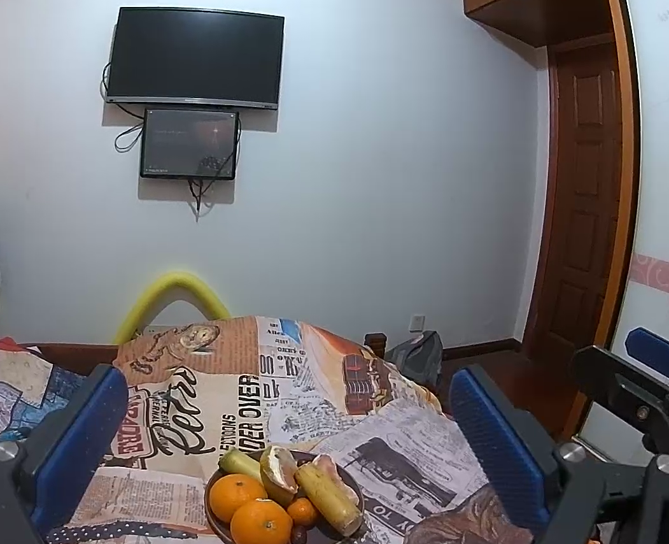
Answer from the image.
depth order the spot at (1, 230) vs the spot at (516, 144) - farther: spot at (516, 144)
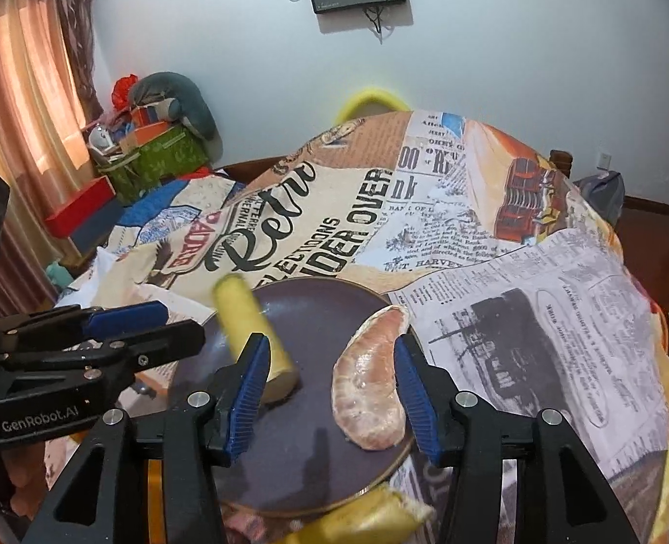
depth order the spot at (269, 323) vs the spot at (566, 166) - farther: spot at (566, 166)
